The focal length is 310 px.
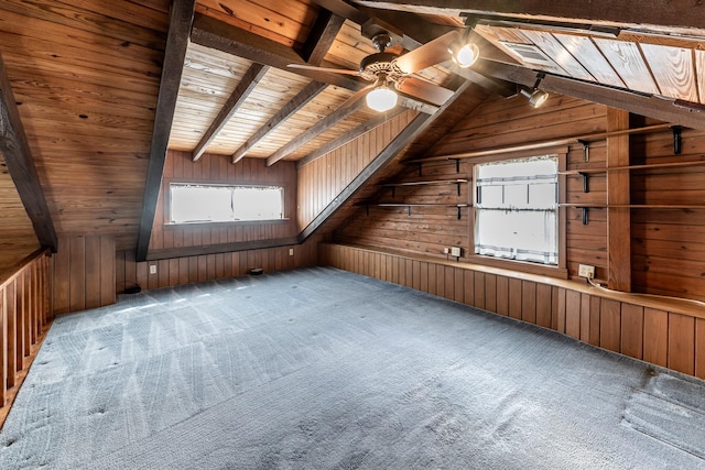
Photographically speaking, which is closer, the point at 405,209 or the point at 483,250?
the point at 483,250

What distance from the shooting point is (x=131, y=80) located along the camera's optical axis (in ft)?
7.44

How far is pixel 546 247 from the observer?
365cm

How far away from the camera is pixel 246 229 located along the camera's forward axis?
5762mm

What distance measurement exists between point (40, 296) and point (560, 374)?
5.07 meters

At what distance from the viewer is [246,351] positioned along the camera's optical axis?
2.83 meters

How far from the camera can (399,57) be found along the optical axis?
1882 mm

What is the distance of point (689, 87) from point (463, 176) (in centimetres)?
317

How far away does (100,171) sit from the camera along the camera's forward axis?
10.0ft

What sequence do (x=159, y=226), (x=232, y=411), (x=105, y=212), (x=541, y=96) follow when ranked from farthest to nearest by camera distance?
(x=159, y=226), (x=105, y=212), (x=541, y=96), (x=232, y=411)

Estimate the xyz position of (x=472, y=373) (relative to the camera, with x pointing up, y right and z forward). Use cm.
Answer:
(-109, 94, 246)

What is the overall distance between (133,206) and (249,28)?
2791 millimetres

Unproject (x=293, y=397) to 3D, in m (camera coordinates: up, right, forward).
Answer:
(-1.13, -0.41, 2.17)

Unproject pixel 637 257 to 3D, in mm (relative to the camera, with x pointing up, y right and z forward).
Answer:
(-209, 2702, 2967)

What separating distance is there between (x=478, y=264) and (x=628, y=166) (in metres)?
1.91

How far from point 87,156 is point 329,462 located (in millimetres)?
3222

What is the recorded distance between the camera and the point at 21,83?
2.07 m

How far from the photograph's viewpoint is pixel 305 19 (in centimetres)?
216

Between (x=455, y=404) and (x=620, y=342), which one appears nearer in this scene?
(x=455, y=404)

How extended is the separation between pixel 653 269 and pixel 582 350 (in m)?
1.01

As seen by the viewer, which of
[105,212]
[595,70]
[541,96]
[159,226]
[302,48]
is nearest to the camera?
[595,70]

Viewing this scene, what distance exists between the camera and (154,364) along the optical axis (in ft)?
8.48
